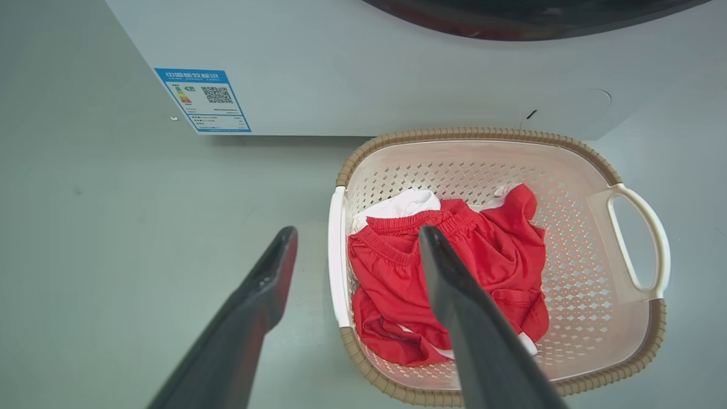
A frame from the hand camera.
point (543, 291) ↔ the blue label at (203, 99) distance: 480 mm
lens-to-point (213, 53) distance: 296 mm
lens-to-blue label at (203, 99) distance: 353 mm
point (474, 249) observed depth: 359 mm
camera-to-point (326, 261) distance: 399 mm
point (65, 177) distance to camera: 397 mm
camera proximity point (420, 104) vs point (34, 54): point (420, 104)
est. distance point (213, 53) to point (326, 261): 263 mm
